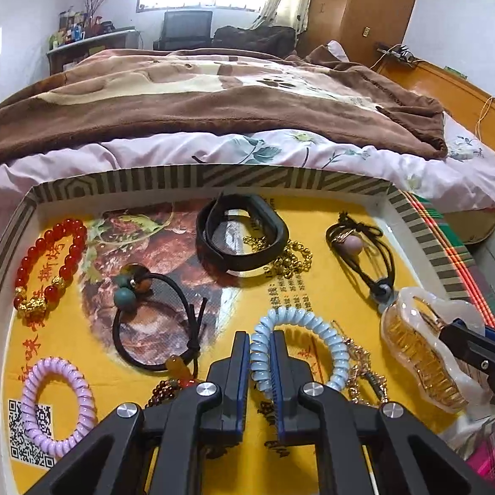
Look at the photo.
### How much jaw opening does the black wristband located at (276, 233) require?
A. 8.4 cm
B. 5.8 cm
B.

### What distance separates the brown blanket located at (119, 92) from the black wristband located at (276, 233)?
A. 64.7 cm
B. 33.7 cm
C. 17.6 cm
A.

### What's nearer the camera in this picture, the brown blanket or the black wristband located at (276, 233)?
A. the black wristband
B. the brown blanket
A.

